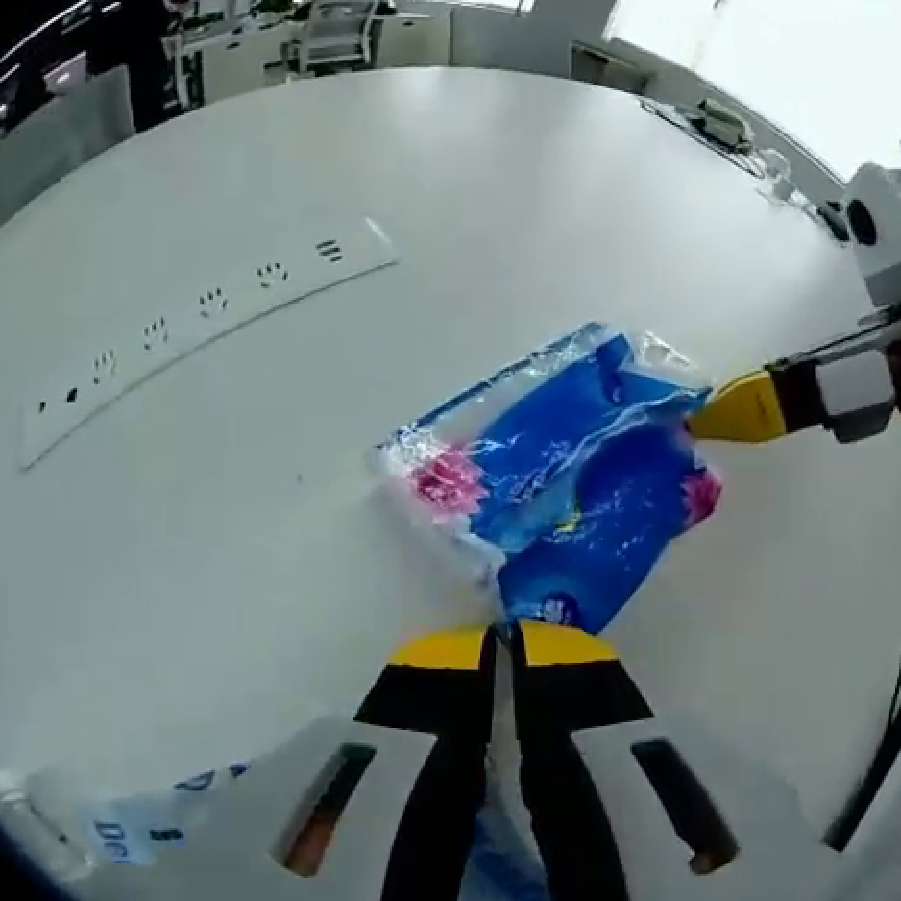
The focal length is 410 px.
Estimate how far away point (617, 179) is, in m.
0.399
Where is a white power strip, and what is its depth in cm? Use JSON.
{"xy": [314, 264], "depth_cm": 22.1}
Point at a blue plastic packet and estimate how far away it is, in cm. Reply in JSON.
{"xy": [558, 475], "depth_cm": 14.8}
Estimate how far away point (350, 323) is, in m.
0.207
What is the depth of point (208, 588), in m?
0.129
